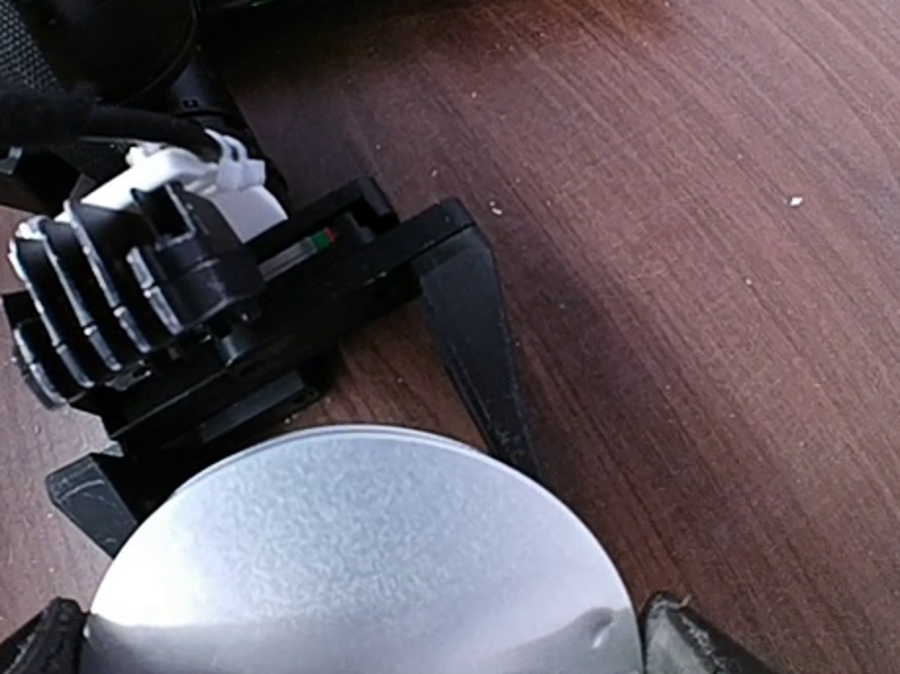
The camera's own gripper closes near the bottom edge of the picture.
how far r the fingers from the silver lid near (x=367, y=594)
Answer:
1.9 cm
